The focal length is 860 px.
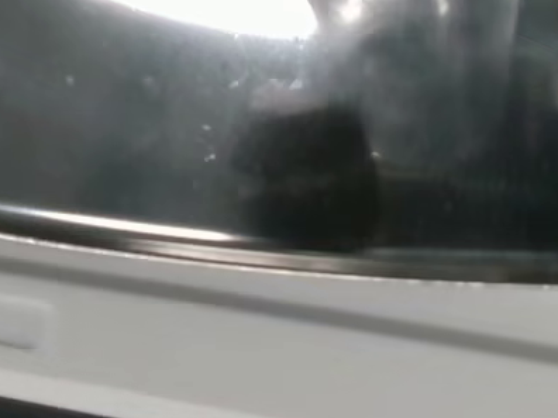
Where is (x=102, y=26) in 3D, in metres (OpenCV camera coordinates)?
(-0.033, -0.035, 0.165)

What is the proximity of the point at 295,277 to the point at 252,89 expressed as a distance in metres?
0.04

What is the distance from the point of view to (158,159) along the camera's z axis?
0.15 m

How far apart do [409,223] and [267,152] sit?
28 millimetres

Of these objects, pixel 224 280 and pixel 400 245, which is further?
pixel 224 280

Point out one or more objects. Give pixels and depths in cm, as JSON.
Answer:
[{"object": "shiny pan", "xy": [89, 95], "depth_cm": 15.8}]

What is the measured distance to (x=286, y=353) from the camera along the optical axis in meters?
0.15

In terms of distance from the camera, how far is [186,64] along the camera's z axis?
0.16 m

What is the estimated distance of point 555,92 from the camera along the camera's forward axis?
144 mm

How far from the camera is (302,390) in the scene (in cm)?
14.7

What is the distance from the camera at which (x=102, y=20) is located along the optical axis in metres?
0.17

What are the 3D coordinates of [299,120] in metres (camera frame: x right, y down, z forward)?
(0.004, -0.016, 0.150)

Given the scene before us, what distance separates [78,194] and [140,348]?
0.097 ft

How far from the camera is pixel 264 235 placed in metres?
0.14

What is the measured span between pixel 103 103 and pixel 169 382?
2.01 inches

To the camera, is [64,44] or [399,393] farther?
[64,44]

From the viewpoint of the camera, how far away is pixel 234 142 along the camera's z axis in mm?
149
